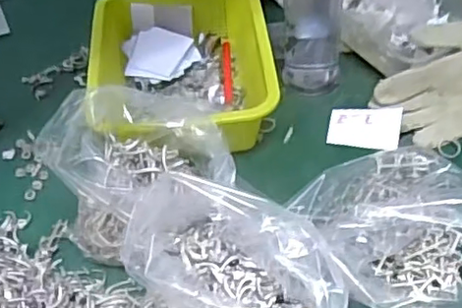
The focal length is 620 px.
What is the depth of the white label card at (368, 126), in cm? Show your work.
Endpoints: (328, 125), (401, 129)
Actual span ≈ 7.8 cm
Apparent span = √((401 - 328)² + (129 - 125)²) = 73 px
Depth = focal length × actual span / apparent span = 620 × 7.8 / 73 = 66.2 cm
